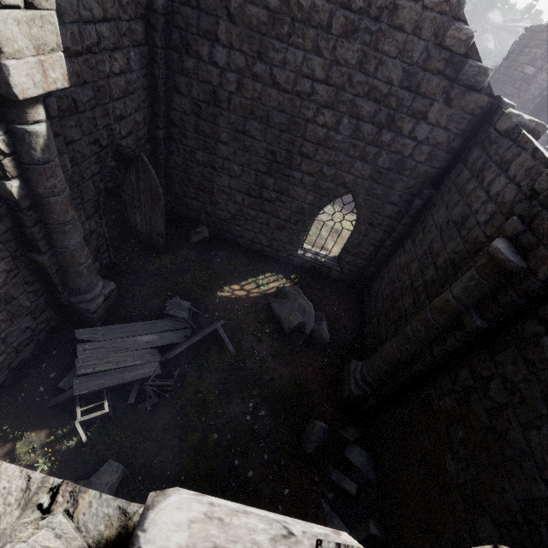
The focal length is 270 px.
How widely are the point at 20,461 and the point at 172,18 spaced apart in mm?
10475

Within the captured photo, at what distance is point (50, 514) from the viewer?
49.0 inches

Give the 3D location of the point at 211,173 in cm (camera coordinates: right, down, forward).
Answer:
(-215, -344, 937)

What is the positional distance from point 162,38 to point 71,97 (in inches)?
126

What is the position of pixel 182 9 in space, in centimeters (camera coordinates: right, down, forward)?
(-222, -642, 666)

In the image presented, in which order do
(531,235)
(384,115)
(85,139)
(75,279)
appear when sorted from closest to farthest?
(531,235), (85,139), (75,279), (384,115)

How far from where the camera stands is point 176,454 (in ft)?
20.4

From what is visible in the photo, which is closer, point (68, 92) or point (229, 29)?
point (68, 92)

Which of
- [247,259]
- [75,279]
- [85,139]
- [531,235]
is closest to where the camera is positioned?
[531,235]

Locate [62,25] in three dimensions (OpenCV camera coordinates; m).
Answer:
(-3.65, -4.28, 4.72)

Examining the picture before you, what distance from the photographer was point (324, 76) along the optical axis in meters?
6.98

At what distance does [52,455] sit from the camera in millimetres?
5660

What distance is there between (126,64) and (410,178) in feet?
26.5

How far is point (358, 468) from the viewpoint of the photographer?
6.73m

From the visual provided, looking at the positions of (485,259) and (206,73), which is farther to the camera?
(206,73)

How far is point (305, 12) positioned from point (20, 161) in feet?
21.8

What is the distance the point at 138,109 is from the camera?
7.44 m

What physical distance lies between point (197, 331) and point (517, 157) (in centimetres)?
872

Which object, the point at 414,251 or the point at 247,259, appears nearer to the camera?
the point at 414,251

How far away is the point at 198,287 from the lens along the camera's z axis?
8977mm

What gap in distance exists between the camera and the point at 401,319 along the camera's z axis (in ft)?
25.4

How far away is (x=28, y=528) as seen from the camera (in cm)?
113

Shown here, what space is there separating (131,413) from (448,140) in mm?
10622
